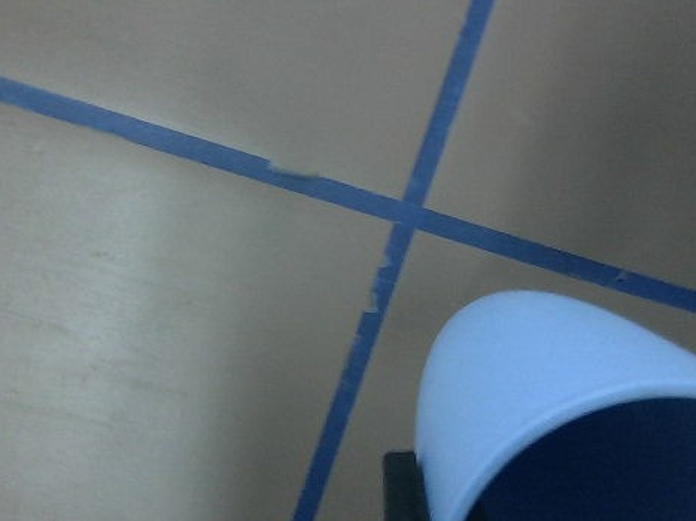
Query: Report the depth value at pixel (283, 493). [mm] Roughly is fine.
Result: 323
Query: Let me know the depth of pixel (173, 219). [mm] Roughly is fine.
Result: 305
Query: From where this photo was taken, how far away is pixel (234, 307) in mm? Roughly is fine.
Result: 311
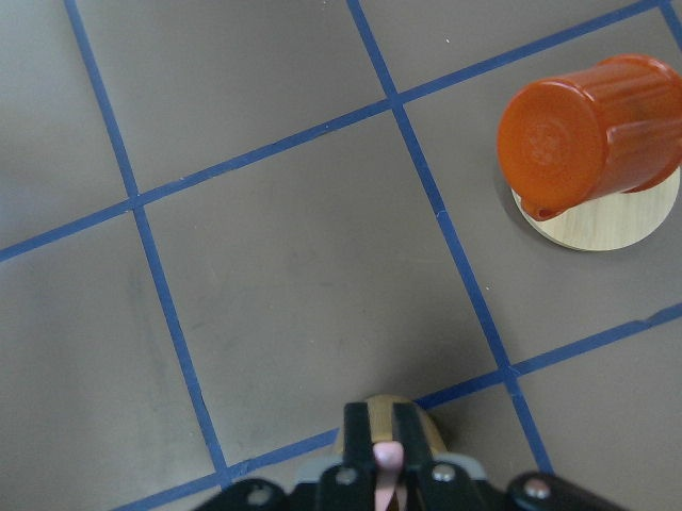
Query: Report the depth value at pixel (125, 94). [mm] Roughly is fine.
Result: 435
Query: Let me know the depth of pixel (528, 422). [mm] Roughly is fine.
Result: 376
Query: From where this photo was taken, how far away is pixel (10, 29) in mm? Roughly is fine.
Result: 453
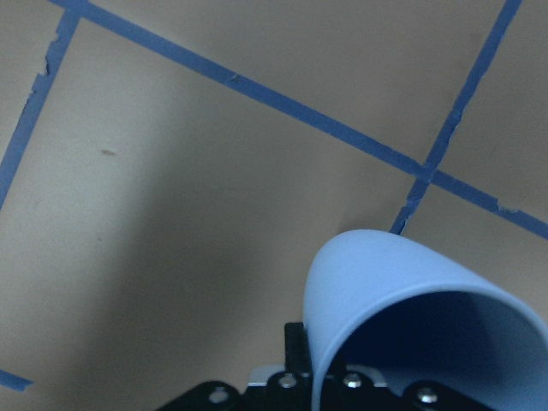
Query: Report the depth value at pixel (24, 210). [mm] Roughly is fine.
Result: 244
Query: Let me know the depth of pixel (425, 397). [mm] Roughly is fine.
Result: 106
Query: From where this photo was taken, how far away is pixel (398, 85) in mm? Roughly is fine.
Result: 249
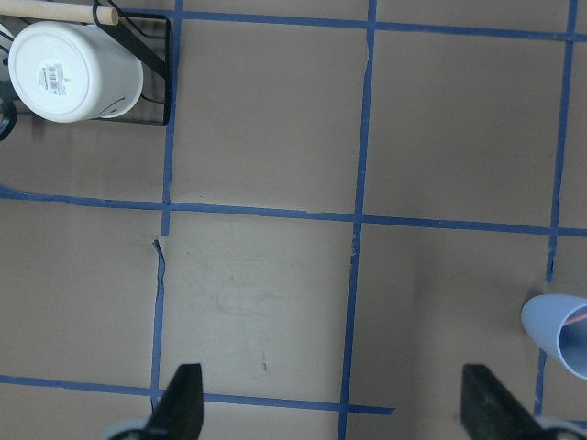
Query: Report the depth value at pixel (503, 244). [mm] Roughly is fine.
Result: 526
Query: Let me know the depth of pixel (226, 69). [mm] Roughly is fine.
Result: 532
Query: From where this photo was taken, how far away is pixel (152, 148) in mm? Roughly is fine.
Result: 536
